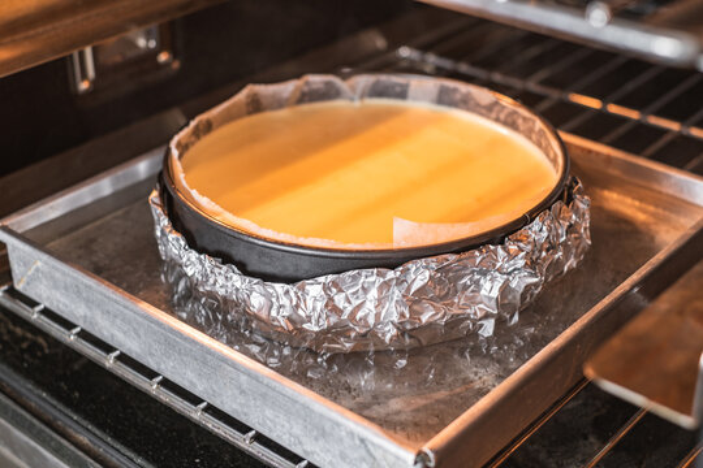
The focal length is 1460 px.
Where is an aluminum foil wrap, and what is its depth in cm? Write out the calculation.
Location: (388, 291)
Edges: (193, 303), (579, 260)
Span in the image = sqrt((579 - 193)**2 + (303 - 260)**2) = 388 px
Real span ~ 21.7 cm
Distance from the camera = focal length * real span / span in the image = 1460 * 21.7 / 388 = 81.7 cm
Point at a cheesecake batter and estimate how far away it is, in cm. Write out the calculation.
Location: (365, 174)
Edges: (175, 174), (555, 174)
Span in the image = 555 - 175 = 380 px
Real span ~ 24.3 cm
Distance from the camera = focal length * real span / span in the image = 1460 * 24.3 / 380 = 93.4 cm
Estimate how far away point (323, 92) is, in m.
1.011
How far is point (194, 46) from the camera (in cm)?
106.2
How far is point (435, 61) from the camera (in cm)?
117.7
